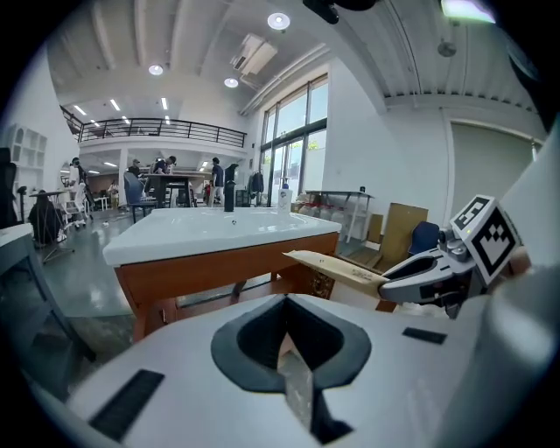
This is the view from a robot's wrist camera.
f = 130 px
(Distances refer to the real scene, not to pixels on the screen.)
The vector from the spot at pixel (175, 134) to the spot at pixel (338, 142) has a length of 6.02 meters.
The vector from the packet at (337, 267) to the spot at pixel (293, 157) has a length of 4.23 meters.
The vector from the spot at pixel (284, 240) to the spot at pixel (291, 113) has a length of 5.07 meters.
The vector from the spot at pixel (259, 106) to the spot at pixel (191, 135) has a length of 3.13 meters.
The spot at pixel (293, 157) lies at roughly 3.79 meters from the camera.
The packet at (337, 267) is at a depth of 0.19 meters.
